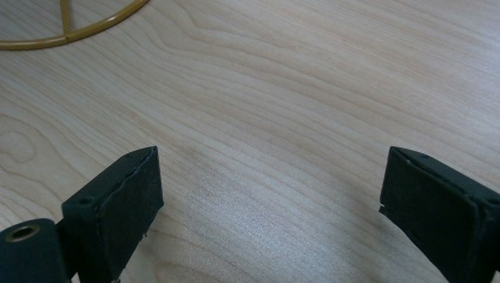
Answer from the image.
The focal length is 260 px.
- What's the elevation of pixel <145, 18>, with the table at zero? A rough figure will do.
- 0 centimetres
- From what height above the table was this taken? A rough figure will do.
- 11 centimetres
